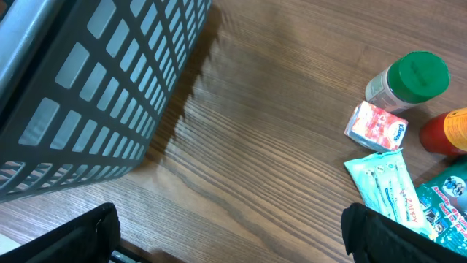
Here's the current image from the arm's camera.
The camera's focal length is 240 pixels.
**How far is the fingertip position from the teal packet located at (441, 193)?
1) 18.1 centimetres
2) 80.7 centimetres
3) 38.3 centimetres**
3

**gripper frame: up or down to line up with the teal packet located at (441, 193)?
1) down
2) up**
1

